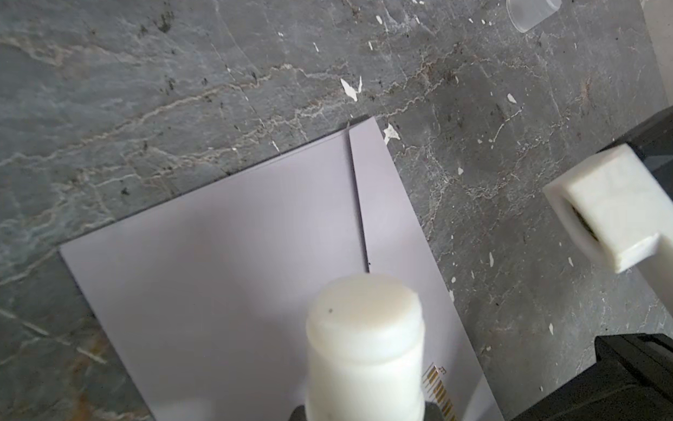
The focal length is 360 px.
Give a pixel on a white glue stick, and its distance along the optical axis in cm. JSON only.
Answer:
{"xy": [364, 367], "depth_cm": 6.1}

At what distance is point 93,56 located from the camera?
10.5 cm

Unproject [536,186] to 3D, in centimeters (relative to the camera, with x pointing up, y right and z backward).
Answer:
(1.4, 12.5, -21.7)

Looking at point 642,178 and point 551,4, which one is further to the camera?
point 551,4

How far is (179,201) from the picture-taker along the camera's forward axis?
0.108 m

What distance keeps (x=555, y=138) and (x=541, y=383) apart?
152 mm

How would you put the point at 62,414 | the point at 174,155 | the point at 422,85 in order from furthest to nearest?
the point at 422,85, the point at 174,155, the point at 62,414

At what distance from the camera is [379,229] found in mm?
144

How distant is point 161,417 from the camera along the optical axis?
3.75 inches

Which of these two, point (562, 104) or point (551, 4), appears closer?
point (551, 4)

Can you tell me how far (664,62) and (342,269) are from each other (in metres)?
0.606

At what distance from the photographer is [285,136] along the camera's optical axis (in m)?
0.131

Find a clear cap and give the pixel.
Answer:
(531, 2)

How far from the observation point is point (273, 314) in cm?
11.5

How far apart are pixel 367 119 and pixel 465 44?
94 mm

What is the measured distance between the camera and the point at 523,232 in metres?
0.200

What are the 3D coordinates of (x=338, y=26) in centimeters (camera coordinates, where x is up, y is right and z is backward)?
(7.1, 0.2, -15.4)

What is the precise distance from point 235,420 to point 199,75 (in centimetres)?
9.7

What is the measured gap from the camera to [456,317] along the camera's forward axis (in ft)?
0.514

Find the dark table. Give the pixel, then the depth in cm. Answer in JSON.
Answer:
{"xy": [15, 83], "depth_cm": 9.5}
